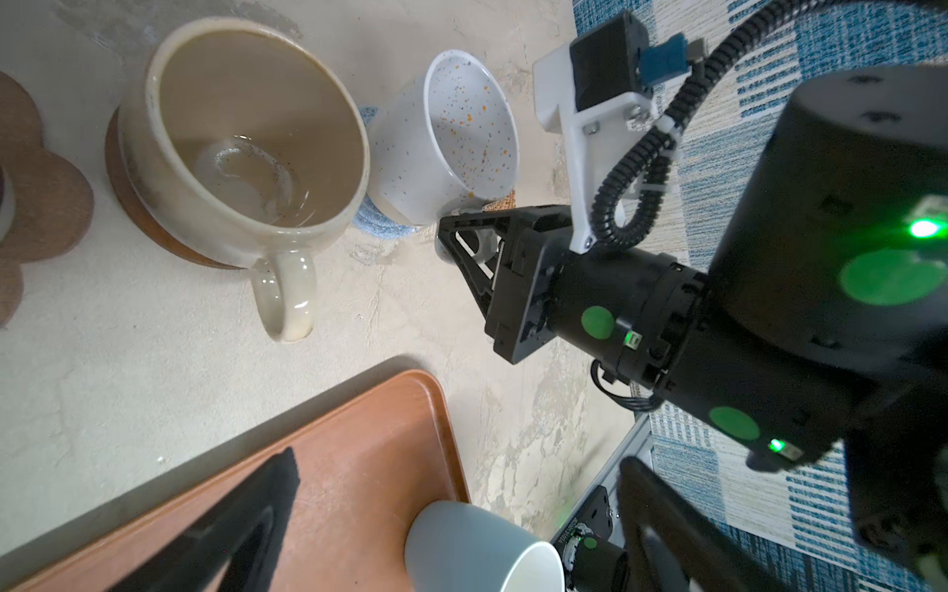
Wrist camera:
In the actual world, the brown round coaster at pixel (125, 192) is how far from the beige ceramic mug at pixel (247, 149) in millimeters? Approximately 66 millimeters.
